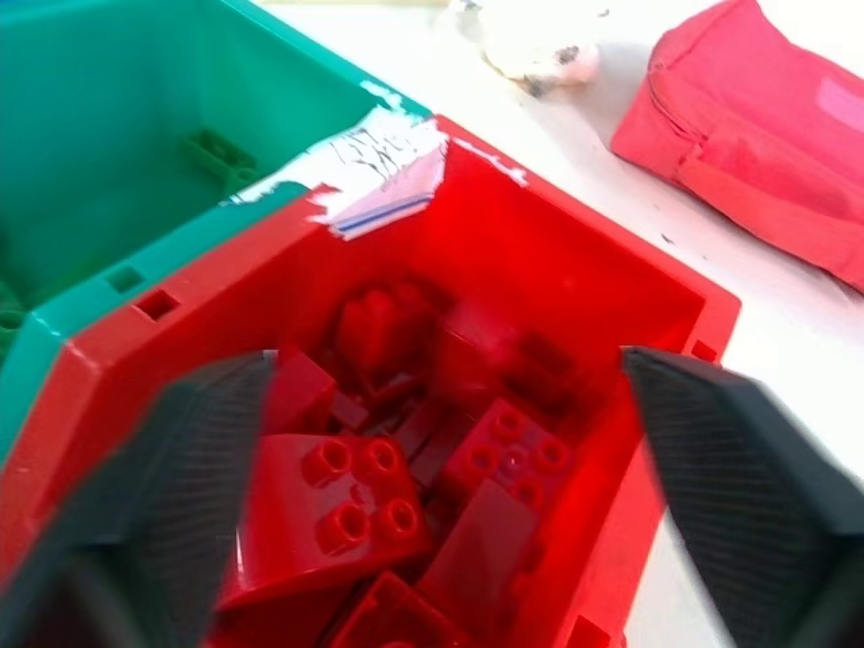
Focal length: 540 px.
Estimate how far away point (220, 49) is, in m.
0.206
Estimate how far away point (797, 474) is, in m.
0.060
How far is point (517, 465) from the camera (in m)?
0.156
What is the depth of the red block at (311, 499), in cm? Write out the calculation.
Real size ≈ 3.7 cm
Edge pixels: (299, 435), (329, 586)
Size in pixels = sqrt((329 - 299)^2 + (586 - 435)^2) = 154 px
Depth = focal length * real size / size in pixels = 540 * 3.7 / 154 = 13.0 cm
